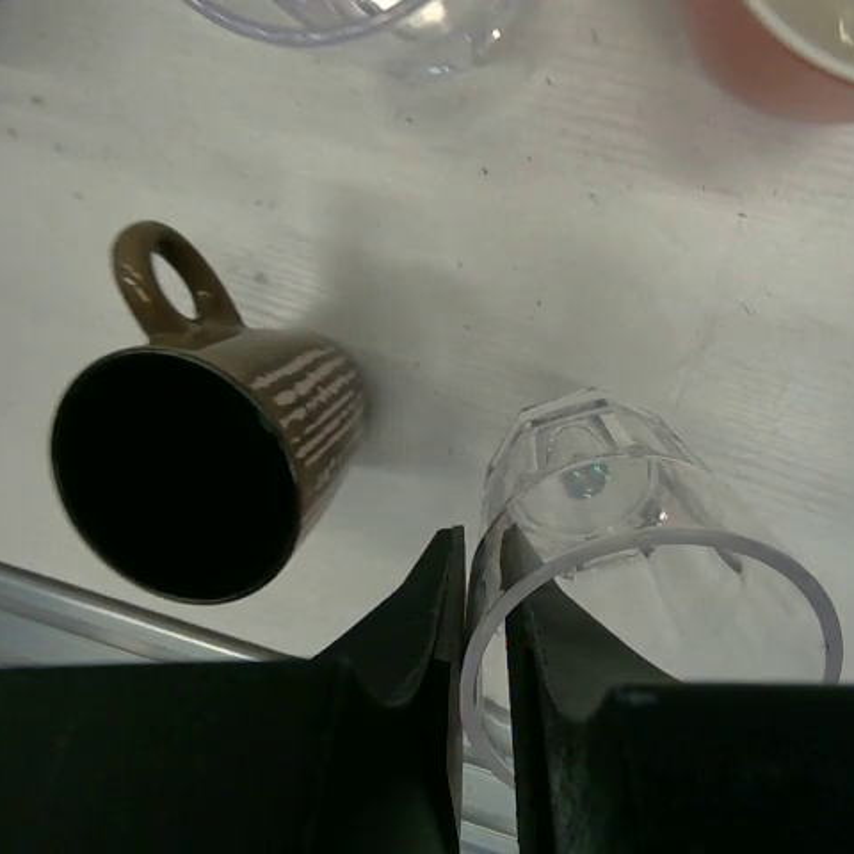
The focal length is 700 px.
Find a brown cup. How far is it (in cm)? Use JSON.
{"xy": [201, 443], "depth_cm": 20.7}
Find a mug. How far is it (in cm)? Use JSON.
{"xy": [806, 61], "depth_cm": 10.9}
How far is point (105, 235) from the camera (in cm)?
24.0
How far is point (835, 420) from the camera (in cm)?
21.9
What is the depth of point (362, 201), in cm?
22.3
